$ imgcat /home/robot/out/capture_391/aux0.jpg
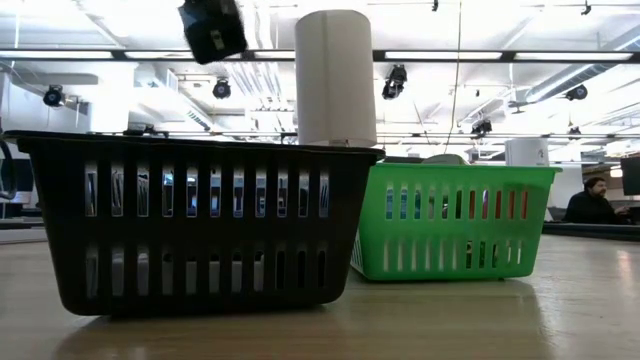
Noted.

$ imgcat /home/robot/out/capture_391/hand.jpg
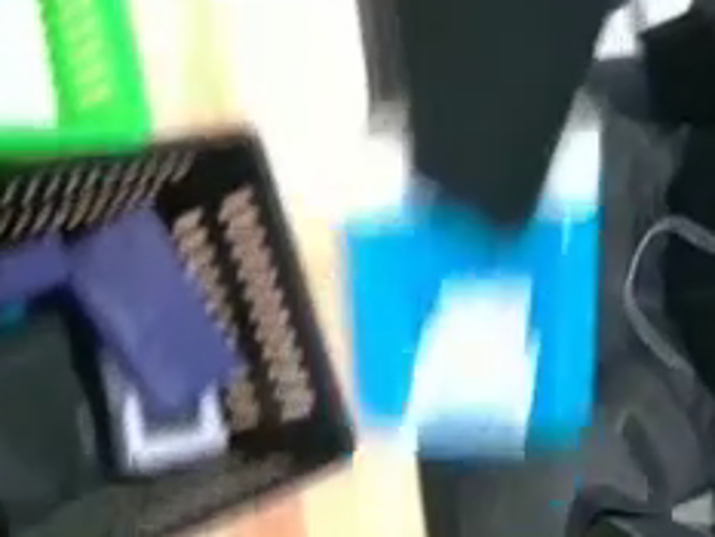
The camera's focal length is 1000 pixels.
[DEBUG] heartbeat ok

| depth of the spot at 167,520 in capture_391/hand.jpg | 0.27m |
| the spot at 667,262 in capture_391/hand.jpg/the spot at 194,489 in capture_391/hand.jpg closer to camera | The spot at 194,489 in capture_391/hand.jpg |
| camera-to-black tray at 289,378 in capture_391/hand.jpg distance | 0.32m |
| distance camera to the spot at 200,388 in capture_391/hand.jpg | 0.31m |
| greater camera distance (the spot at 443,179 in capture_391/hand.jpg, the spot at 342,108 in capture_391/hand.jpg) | The spot at 342,108 in capture_391/hand.jpg |
